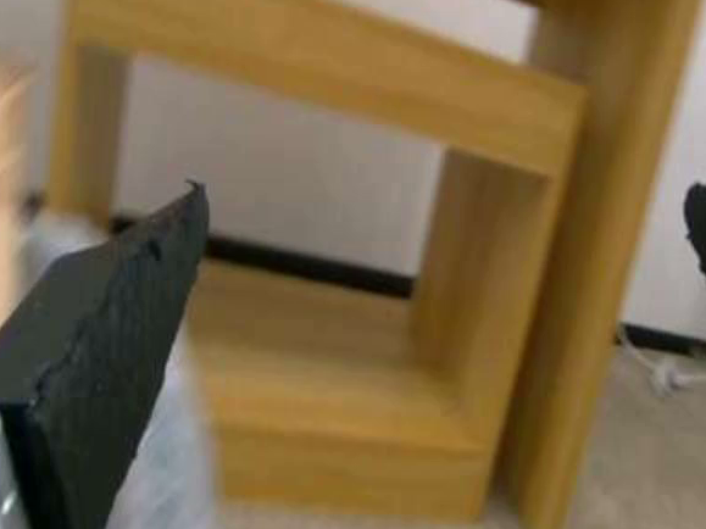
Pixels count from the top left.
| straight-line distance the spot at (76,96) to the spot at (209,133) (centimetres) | 60.0 |
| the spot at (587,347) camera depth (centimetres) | 70.8 |
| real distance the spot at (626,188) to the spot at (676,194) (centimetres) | 100.5 |
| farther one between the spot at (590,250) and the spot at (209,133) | spot at (209,133) |
